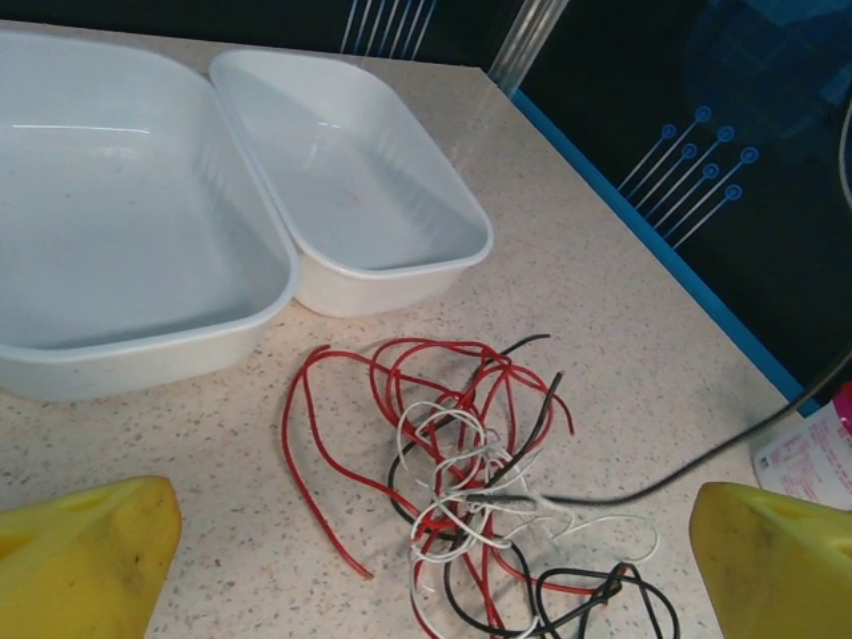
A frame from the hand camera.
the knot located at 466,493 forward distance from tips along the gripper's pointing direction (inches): 6.2
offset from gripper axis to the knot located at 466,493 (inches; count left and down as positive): [-0.8, 6.2]
